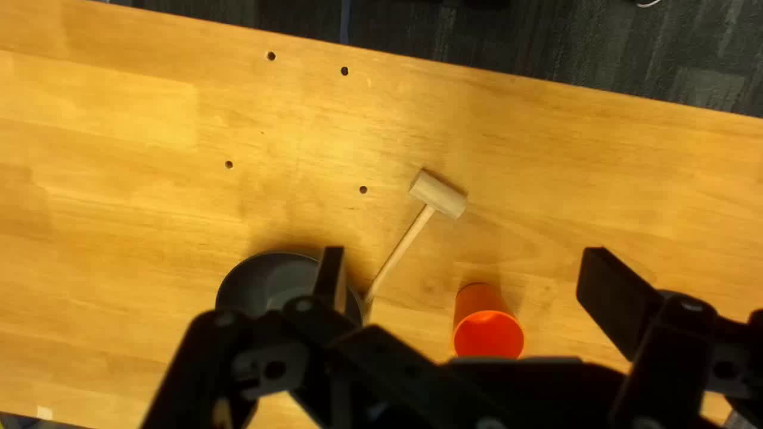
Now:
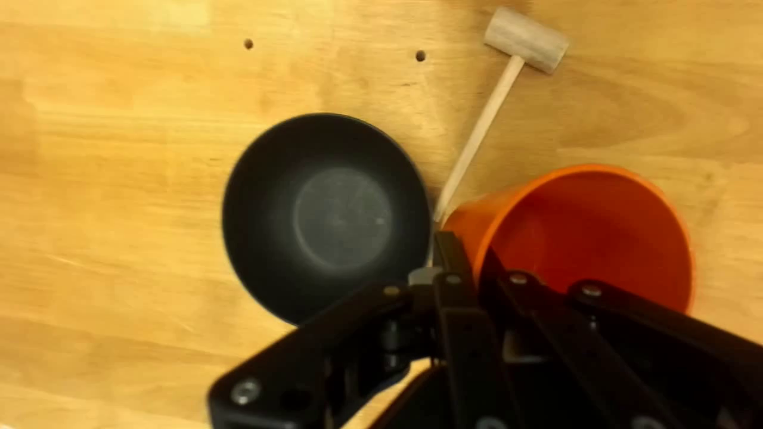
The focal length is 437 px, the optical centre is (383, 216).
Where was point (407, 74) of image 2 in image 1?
[352, 201]
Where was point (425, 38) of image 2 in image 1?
[367, 178]
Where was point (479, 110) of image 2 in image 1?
[403, 231]
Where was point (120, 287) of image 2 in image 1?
[130, 324]
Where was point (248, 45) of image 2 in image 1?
[228, 165]
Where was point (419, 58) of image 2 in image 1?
[362, 191]
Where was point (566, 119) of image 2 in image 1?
[461, 244]
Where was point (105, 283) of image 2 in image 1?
[117, 321]
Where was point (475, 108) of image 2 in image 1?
[400, 230]
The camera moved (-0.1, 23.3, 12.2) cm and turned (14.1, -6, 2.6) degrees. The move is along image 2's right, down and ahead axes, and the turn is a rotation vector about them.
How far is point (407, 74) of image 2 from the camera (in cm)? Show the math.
In image 1: (352, 201)
Lens distortion: small
With the camera's turn undone = (352, 201) rotated by (-14.1, 6, -2.6) degrees = (400, 310)
Disparity in y = 310 - 74 = 236 px
Pixels from centre = 310 - 216 = 94 px
Depth = (focal length × move down - pixels from centre × move ahead) / disparity = (437 × 23.3 - 94 × 12.2) / 236 = (10182.1 - 1146.8) / 236 = 9035.3 / 236 = 38.3 cm
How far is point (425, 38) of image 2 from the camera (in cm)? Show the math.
In image 1: (367, 178)
Lens distortion: small
With the camera's turn undone = (367, 178) rotated by (-14.1, 6, -2.6) degrees = (414, 286)
Disparity in y = 286 - 38 = 248 px
Pixels from centre = 286 - 216 = 70 px
Depth = (focal length × move down - pixels from centre × move ahead) / disparity = (437 × 23.3 - 70 × 12.2) / 248 = (10182.1 - 854) / 248 = 9328.1 / 248 = 37.6 cm
